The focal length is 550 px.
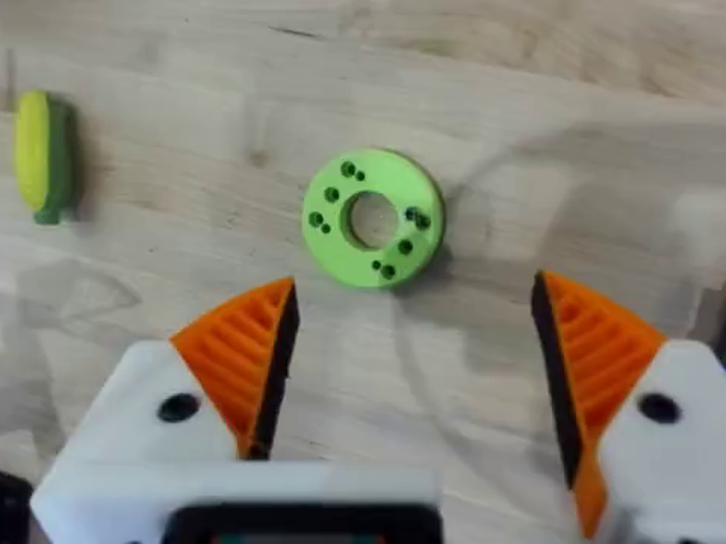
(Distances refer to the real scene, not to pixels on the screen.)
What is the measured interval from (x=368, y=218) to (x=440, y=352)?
102 millimetres

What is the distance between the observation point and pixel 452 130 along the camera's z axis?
1.125ft

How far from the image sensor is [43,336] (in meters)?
0.45

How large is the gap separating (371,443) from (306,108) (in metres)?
0.23

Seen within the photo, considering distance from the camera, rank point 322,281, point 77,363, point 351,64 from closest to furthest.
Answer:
1. point 351,64
2. point 322,281
3. point 77,363

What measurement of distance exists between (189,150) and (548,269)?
0.26 m

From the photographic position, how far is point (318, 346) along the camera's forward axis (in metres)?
0.39

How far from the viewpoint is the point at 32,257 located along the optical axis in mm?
438

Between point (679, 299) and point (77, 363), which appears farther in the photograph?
point (77, 363)

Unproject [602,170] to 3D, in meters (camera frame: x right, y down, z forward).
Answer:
(0.144, -0.062, 0.323)

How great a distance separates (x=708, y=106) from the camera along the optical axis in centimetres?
30.3

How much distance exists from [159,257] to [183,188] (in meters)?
0.05

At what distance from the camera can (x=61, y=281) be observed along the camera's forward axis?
434mm

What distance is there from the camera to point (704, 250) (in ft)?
1.03

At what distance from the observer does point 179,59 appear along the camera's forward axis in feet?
1.26

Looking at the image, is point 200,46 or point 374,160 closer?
point 374,160

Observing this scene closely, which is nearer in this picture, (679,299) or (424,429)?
(679,299)

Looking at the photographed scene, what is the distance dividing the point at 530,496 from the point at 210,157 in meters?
0.32

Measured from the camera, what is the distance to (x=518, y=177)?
0.34 metres

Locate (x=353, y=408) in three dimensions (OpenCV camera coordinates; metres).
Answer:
(-0.006, 0.096, 0.389)

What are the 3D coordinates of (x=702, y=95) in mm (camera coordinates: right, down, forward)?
(195, -101, 303)

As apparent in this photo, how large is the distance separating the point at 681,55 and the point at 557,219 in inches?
4.55

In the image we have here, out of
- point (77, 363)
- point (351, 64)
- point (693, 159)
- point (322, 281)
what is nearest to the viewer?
point (693, 159)
